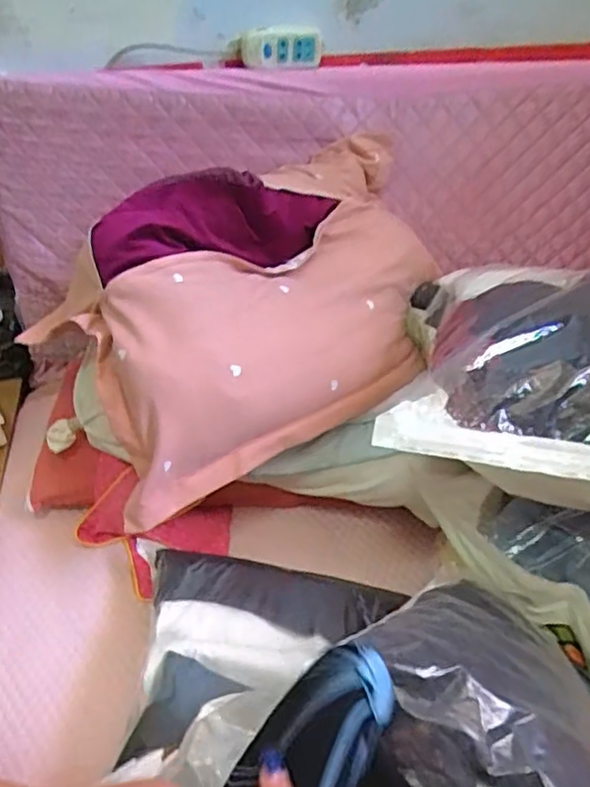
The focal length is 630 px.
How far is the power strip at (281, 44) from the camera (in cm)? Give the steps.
Edges: (239, 48), (322, 46)
Actual span ≈ 12.4 cm
Span in pixels = √((322 − 239)² + (48 − 46)²) = 83 px
Depth = focal length × actual span ÷ span in pixels = 630 × 12.4 ÷ 83 = 94.1 cm
